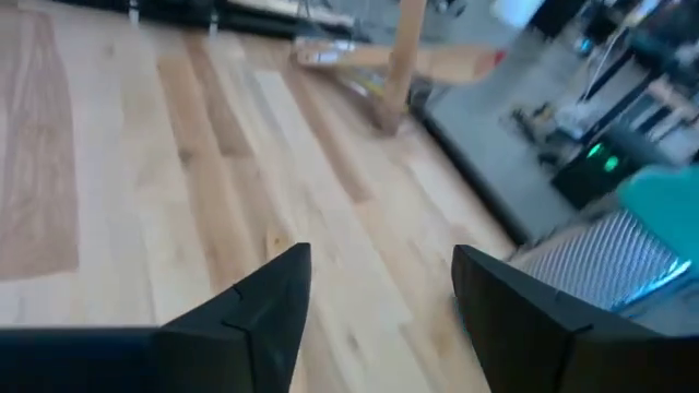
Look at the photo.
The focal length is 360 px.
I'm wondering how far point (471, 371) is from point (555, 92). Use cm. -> 469
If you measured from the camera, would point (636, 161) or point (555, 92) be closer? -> point (636, 161)
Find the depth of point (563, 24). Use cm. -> 447
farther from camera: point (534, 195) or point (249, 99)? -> point (534, 195)
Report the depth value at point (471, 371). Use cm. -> 34
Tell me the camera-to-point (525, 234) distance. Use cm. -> 50
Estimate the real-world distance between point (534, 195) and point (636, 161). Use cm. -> 66
